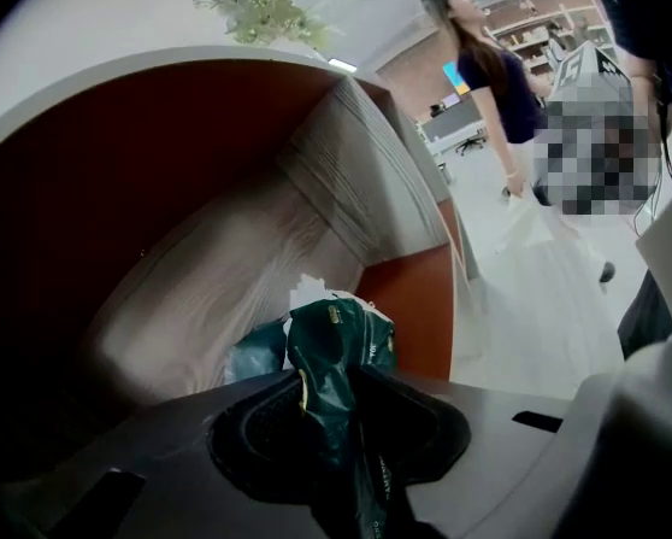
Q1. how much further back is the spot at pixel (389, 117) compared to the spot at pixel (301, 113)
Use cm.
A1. 17.0 cm

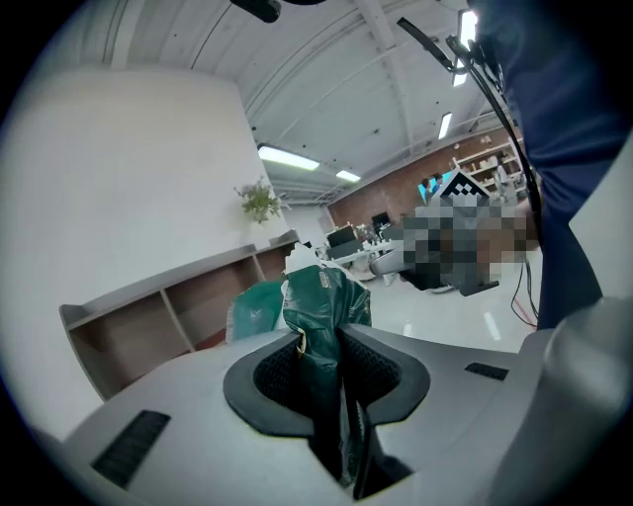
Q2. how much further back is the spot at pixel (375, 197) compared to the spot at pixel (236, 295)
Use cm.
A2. 375.6 cm

